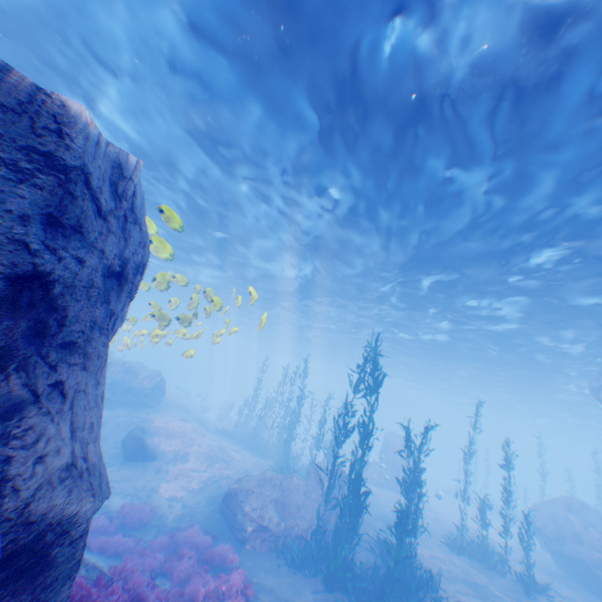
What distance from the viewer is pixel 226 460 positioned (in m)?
18.1

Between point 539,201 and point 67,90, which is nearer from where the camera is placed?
point 539,201

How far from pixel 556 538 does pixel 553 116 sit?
20.9 m

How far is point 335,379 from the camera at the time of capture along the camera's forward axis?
6894cm

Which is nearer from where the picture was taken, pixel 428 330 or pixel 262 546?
pixel 262 546

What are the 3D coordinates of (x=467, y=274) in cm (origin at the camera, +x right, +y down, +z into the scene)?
(862, -139, 1562)

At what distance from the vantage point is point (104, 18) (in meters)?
8.96

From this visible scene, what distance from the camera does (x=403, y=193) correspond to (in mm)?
11828

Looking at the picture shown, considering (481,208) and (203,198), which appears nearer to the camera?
(481,208)

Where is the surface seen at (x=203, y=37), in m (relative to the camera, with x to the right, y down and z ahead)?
(-2.79, -7.57, 8.63)

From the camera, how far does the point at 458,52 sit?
7254mm

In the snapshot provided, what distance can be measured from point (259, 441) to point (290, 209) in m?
21.1

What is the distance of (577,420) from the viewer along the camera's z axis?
3803 cm

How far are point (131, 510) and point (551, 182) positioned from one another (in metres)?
19.7

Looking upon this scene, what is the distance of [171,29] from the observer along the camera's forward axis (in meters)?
8.70

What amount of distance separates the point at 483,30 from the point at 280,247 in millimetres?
13519

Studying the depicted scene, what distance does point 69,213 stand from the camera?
3.74m

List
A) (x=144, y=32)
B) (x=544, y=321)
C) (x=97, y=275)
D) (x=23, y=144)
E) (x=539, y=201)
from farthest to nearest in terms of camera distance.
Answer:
(x=544, y=321) → (x=539, y=201) → (x=144, y=32) → (x=97, y=275) → (x=23, y=144)

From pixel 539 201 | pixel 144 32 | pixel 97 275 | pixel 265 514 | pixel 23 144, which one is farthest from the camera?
pixel 265 514

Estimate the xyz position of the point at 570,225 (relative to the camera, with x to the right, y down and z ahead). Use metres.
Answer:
(9.79, -2.75, 10.93)

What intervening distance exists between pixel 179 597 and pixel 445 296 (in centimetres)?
1789

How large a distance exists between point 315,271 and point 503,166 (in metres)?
12.4

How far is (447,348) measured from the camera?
27.1 meters
